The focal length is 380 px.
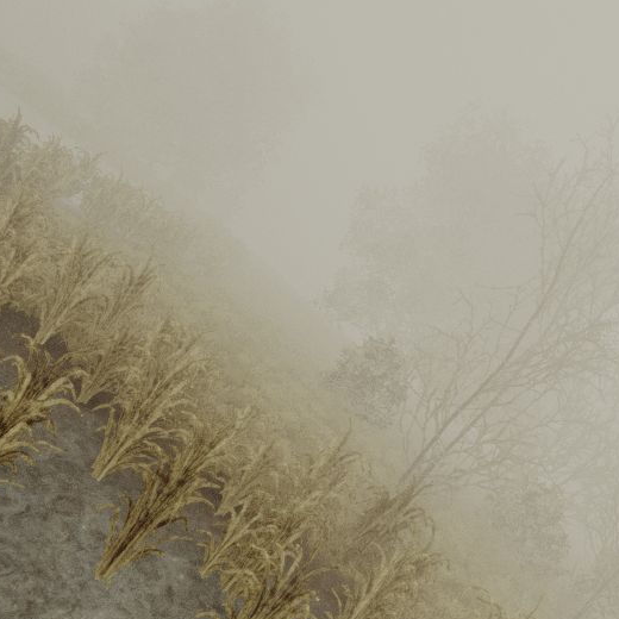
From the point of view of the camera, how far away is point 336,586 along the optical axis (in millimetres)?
5504

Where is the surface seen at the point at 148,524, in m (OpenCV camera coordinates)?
(-1.51, 2.02, 3.54)

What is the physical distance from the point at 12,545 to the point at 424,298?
2193 cm

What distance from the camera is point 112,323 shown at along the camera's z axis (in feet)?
22.1

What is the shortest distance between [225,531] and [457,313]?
21.4 meters

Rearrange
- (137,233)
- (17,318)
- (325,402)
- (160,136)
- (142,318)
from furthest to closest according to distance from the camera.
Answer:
1. (160,136)
2. (137,233)
3. (325,402)
4. (142,318)
5. (17,318)

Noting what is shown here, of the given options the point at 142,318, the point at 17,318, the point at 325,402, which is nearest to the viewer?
the point at 17,318

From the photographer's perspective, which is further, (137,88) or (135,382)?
(137,88)

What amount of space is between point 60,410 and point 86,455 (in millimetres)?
805

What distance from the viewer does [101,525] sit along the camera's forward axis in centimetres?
409

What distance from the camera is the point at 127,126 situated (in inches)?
1266

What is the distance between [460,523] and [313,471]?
22.8ft

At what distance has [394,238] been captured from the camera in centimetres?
2847

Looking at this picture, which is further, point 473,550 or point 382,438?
point 382,438

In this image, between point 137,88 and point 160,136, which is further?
point 160,136

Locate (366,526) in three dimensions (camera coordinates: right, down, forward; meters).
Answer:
(0.93, 3.55, 5.97)

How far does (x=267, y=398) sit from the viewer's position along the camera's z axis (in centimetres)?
961

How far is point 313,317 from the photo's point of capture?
27360mm

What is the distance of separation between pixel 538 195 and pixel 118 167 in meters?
29.6

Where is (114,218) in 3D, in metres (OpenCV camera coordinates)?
(-6.49, -3.01, 13.36)
